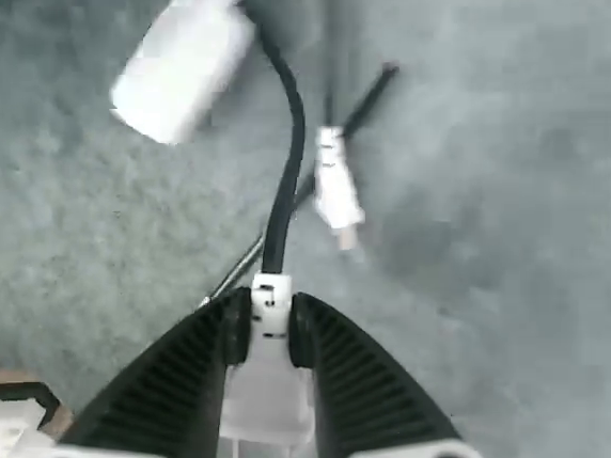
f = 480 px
The distance from the camera to the white two-prong plug @ (267, 357) is 12.5 cm.
The photo places the white outlet socket @ (183, 63) at a depth of 14.7 cm.
The camera sees point (489, 436) at a depth of 26.6 cm.
In the comparison between point (497, 164) and point (328, 436), the closer to the camera is point (328, 436).
